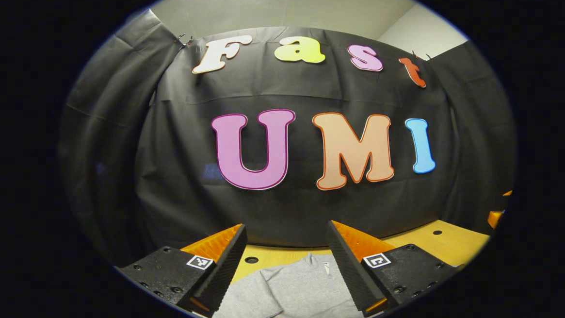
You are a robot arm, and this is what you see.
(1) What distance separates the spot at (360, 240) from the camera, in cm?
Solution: Around 9.3 centimetres
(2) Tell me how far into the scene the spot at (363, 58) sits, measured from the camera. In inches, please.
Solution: Around 21.0 inches
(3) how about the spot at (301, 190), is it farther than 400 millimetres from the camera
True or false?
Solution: True
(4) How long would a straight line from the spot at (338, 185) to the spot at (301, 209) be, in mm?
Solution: Around 162 millimetres
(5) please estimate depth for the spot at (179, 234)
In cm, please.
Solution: Around 50.4 centimetres
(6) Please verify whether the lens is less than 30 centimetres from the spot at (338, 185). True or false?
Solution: False
